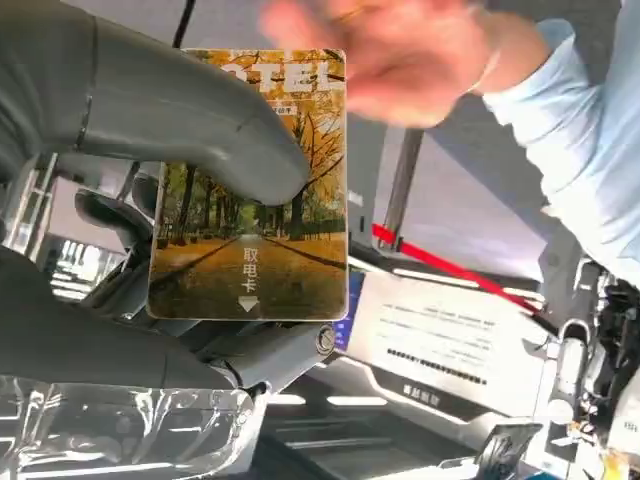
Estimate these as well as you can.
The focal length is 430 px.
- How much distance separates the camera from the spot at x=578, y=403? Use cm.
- 137.9 cm
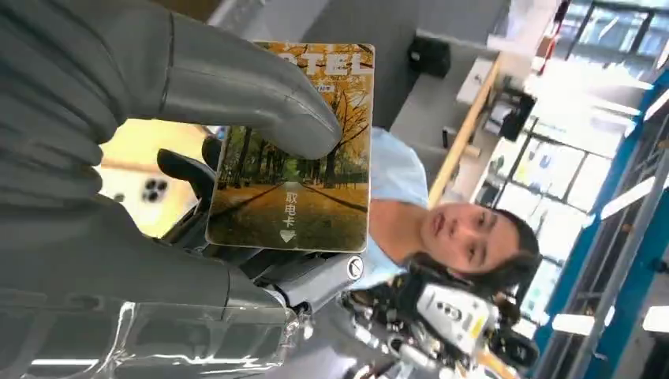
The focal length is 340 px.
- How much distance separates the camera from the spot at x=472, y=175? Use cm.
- 278.2 cm
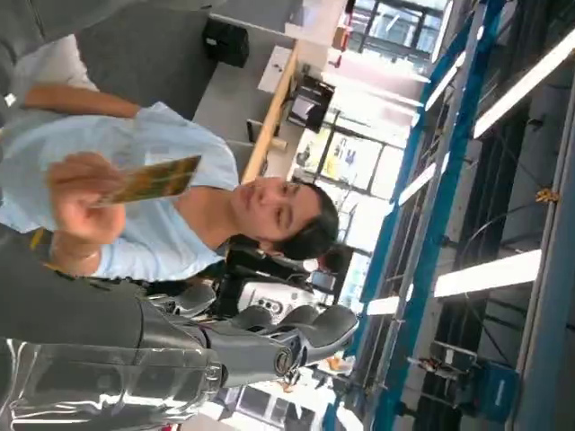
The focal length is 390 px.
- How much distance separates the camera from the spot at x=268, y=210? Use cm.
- 80.6 cm
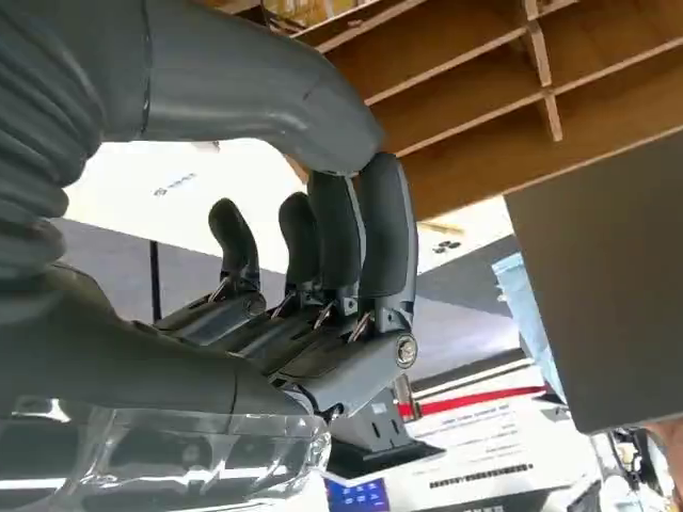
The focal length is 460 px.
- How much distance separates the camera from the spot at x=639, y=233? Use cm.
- 25.4 cm
